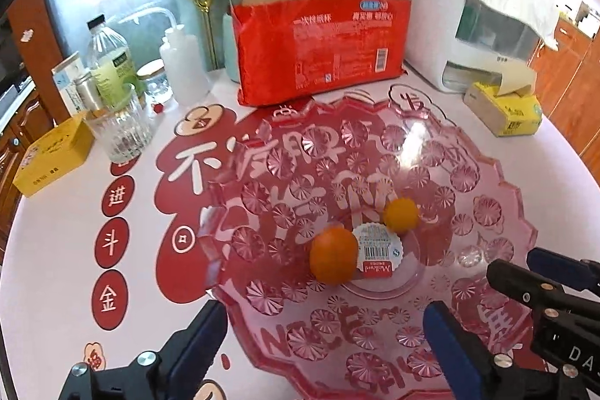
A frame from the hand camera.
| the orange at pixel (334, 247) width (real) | 3.7 centimeters |
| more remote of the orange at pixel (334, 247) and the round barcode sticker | the round barcode sticker |
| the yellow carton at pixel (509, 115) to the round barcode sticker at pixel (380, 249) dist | 32.0 centimeters |
